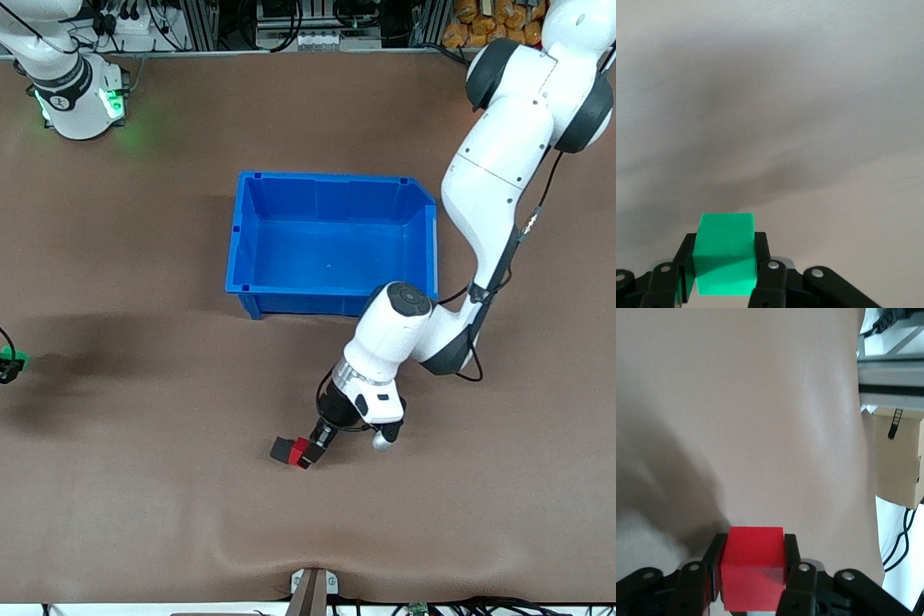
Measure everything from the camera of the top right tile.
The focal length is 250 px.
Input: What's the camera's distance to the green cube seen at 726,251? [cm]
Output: About 13.9 cm from the camera.
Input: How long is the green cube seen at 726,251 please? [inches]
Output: It measures roughly 1.9 in.
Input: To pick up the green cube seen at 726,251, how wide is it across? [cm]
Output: It's about 3.5 cm across.
